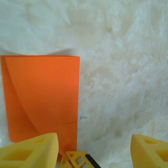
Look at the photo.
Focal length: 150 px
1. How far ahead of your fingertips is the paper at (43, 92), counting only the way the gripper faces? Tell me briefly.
Still 4 in.
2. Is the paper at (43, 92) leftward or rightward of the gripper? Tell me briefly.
Left, no doubt.
